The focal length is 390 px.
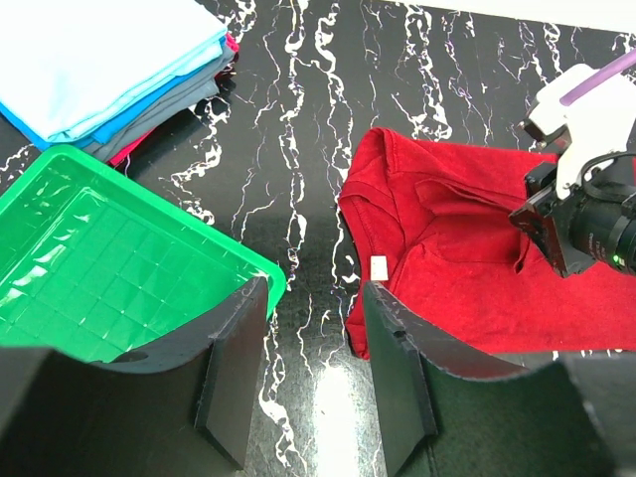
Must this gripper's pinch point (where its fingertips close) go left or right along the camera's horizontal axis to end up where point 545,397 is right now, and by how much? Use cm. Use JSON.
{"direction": "right", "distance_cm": 2.5}

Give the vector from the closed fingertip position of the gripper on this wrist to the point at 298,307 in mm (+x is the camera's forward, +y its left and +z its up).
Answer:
(249, 19, -48)

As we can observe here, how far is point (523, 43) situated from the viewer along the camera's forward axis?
0.56m

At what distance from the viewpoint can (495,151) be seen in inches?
19.01

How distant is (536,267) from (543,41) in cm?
36.0

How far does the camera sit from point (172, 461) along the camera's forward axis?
6.8 centimetres

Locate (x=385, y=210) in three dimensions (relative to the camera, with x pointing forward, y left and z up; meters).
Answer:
(0.439, -0.074, 0.036)

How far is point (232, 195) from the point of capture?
42.1 cm

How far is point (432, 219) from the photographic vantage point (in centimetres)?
44.4

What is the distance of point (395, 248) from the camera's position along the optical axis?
0.43m

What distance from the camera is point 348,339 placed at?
397mm

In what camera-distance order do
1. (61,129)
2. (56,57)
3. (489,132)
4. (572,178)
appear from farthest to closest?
(489,132)
(56,57)
(61,129)
(572,178)

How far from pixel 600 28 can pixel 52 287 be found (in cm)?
81.7

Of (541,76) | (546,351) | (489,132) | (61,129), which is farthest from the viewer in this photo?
(541,76)

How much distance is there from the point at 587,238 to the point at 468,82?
324 mm

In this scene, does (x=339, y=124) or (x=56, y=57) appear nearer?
(x=56, y=57)

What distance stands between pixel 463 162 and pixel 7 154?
50.5 cm

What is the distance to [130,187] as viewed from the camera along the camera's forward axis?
0.34 meters

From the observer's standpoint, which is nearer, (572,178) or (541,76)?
(572,178)

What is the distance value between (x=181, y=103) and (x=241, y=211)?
13.6 cm

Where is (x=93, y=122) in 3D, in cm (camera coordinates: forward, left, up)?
(34.5, 20.3, 10.7)

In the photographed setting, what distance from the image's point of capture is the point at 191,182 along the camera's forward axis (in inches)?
16.44

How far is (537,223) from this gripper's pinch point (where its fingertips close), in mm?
255

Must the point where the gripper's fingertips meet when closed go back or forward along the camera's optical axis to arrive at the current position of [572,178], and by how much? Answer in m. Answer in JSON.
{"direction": "forward", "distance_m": 0.125}

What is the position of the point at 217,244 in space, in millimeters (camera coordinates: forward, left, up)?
(344, 91, -2)

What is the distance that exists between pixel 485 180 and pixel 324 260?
22.6 centimetres

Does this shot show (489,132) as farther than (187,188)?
Yes
